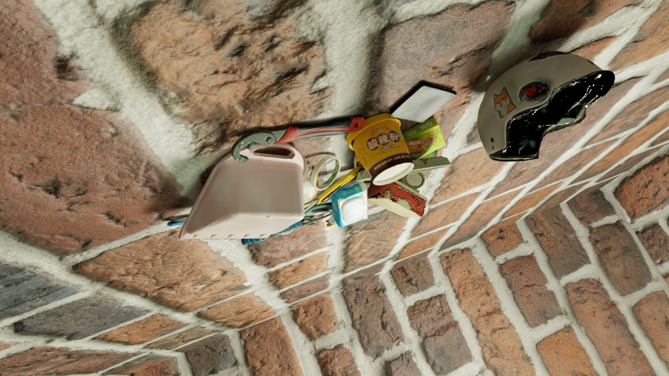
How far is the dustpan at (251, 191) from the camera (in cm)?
98.4
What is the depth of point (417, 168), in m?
1.127
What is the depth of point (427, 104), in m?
0.967
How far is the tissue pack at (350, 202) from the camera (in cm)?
126.0
